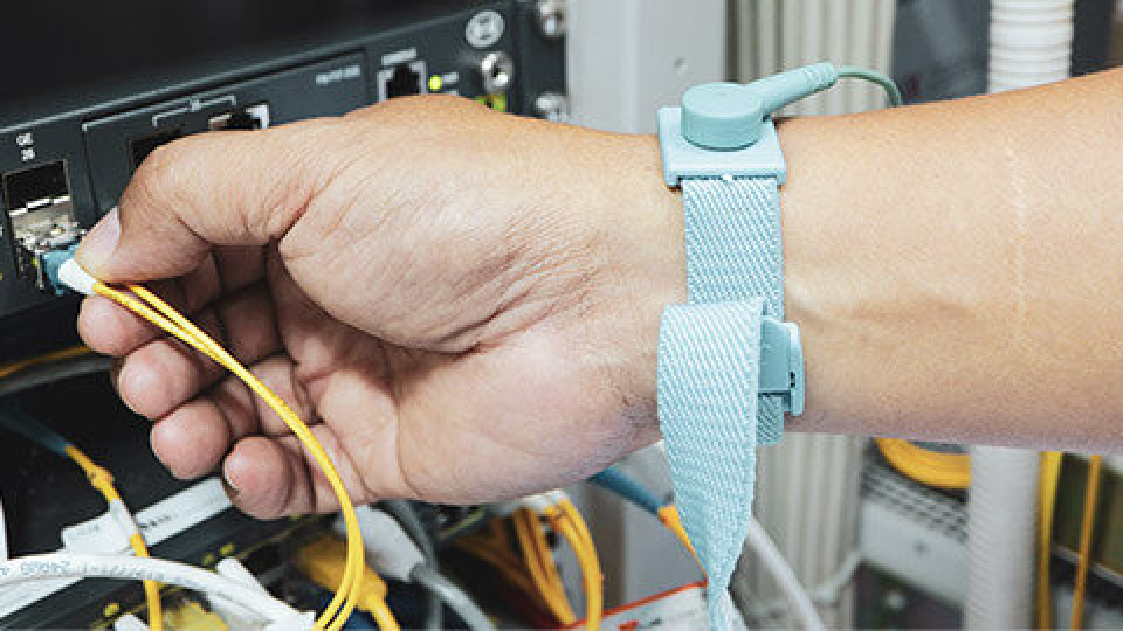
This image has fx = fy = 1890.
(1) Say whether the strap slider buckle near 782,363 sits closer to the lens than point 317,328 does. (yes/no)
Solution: yes
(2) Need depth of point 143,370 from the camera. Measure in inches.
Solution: 18.3 in
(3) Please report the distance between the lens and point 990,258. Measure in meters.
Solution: 0.424 m
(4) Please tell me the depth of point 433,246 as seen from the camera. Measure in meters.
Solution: 0.443 m
